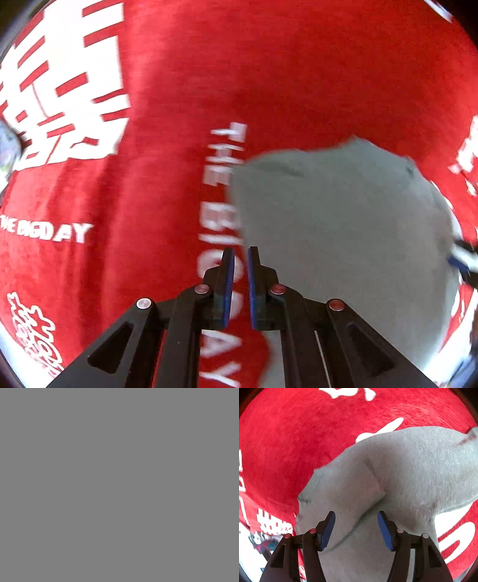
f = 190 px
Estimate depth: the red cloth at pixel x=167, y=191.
Around 205 millimetres

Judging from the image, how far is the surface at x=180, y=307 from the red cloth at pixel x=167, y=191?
Around 163 millimetres

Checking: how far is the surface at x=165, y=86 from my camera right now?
Around 180 millimetres

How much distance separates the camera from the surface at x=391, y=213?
Around 187 millimetres

